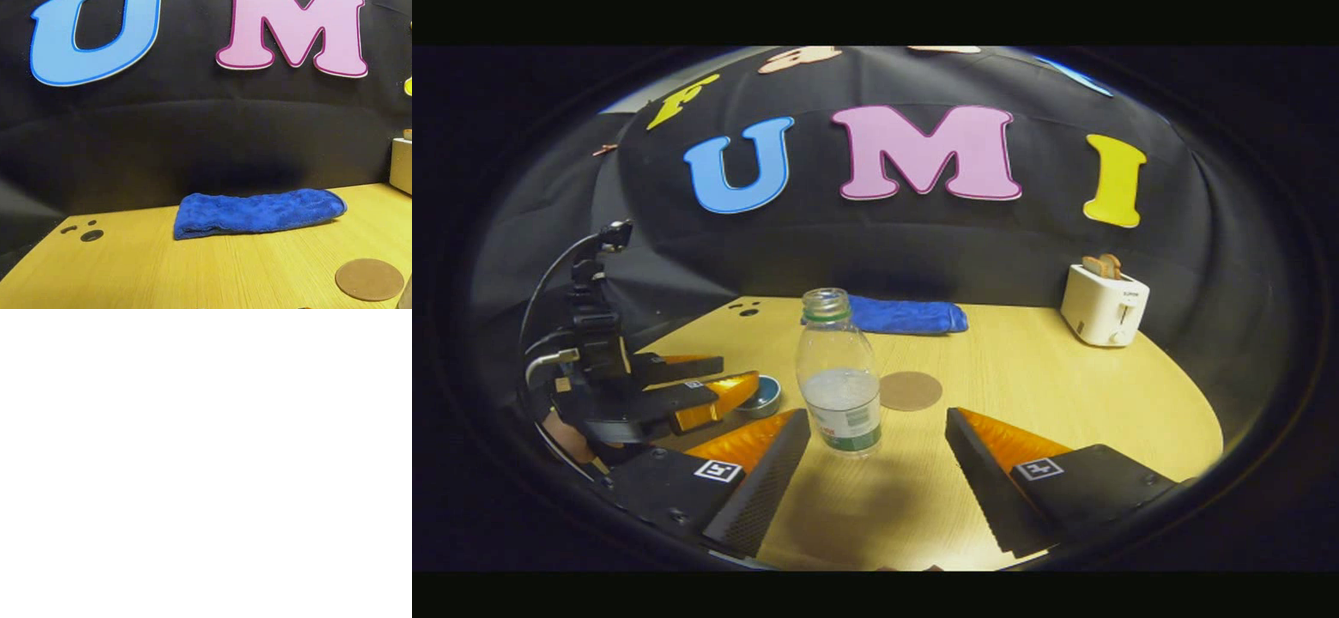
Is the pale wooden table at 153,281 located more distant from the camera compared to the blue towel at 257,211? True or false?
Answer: false
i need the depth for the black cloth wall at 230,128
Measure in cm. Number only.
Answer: 51.8
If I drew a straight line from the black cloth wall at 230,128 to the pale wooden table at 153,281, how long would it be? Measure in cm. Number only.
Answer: 36.9
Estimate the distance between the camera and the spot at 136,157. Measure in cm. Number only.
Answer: 52.8
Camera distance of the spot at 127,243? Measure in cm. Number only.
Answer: 42.2
